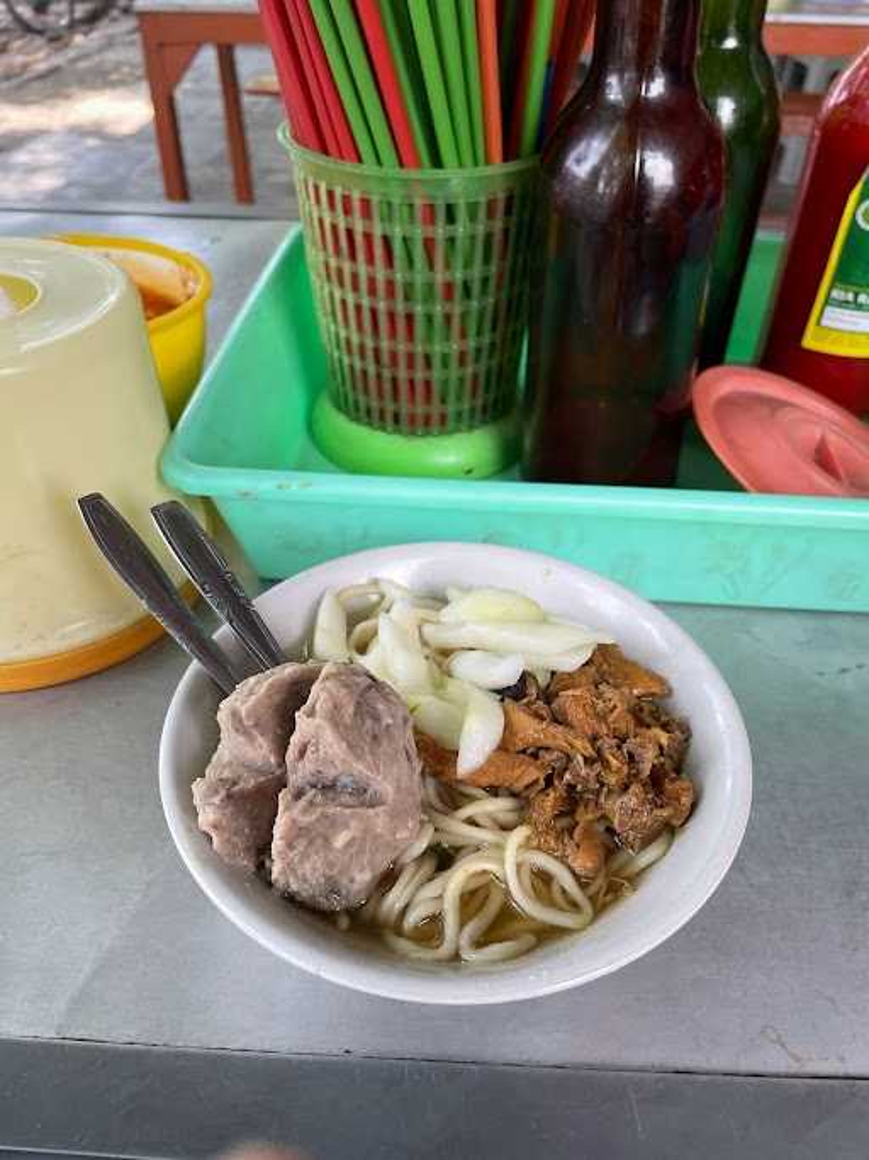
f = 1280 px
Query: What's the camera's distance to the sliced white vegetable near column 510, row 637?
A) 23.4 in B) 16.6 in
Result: B
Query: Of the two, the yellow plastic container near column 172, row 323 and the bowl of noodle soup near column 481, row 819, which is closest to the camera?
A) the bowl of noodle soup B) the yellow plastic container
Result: A
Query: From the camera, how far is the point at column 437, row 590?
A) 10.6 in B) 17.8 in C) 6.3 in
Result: B
